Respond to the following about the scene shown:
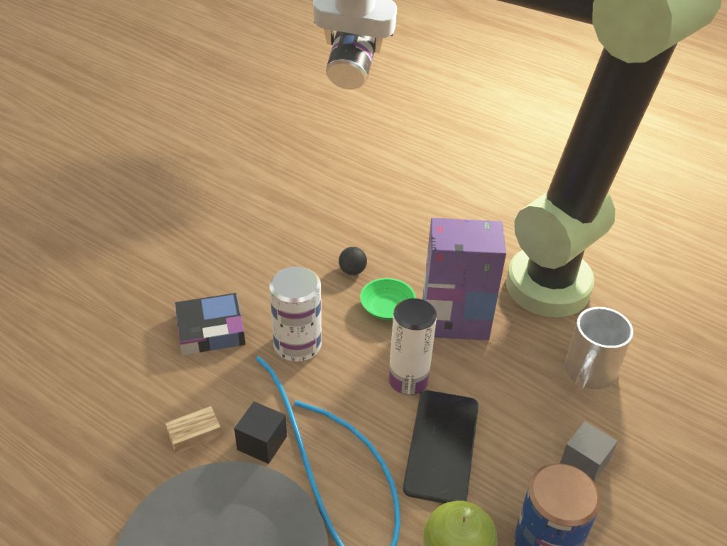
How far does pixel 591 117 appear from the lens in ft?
3.235

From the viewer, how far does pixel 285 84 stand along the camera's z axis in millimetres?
1636

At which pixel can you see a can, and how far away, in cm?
(296, 313), 105.3 cm

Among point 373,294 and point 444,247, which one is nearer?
point 444,247

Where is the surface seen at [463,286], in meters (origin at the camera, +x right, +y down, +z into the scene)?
(0.132, 0.017, 1.088)

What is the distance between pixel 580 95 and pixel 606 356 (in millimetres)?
746

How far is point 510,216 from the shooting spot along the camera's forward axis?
135.8 centimetres

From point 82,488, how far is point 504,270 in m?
0.670

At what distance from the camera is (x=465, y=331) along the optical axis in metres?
1.149

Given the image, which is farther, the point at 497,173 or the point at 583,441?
the point at 497,173

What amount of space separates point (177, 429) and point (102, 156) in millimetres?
629

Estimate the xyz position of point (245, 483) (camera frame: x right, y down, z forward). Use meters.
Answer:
(-0.139, 0.247, 0.972)

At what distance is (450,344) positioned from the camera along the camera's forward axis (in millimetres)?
1153

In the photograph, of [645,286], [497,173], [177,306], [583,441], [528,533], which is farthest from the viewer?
[497,173]

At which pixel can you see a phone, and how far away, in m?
(441, 448), 1.018 m

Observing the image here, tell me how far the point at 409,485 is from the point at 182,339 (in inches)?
14.24

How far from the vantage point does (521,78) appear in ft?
5.497

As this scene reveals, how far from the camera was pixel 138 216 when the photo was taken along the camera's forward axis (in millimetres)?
1333

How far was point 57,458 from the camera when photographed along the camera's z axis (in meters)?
1.002
